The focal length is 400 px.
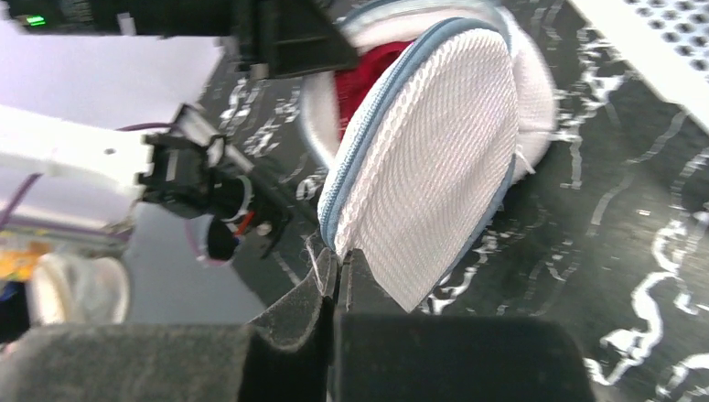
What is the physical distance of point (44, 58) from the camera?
58.9 cm

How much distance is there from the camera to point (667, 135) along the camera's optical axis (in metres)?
0.28

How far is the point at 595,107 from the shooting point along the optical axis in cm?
31.2

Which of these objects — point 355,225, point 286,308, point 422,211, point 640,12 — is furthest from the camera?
point 640,12

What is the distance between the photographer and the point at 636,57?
0.30 meters

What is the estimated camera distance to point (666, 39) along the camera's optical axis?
290 millimetres

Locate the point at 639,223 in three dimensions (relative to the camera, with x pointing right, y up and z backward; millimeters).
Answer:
(202, -16, -274)

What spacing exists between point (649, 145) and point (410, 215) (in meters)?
0.23

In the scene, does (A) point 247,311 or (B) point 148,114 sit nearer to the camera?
(A) point 247,311

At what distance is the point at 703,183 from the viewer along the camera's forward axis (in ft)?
0.84

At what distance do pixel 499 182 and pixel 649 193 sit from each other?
0.13m

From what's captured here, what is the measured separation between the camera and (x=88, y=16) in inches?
8.21

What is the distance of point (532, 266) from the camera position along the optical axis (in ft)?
1.02

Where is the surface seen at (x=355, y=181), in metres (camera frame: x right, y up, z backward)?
(0.000, 0.006, -0.131)

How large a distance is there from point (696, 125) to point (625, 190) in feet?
0.20

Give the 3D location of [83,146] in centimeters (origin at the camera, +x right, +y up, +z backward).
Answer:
(-27.2, 5.5, -40.2)

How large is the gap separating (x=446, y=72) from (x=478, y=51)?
0.02 m

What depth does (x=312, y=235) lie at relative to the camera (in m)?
0.47

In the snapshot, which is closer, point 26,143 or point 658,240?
point 658,240

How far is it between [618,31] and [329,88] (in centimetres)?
23.8

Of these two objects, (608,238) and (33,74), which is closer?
(608,238)

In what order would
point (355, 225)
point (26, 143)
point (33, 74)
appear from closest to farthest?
point (355, 225)
point (26, 143)
point (33, 74)

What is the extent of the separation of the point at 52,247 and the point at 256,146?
464mm
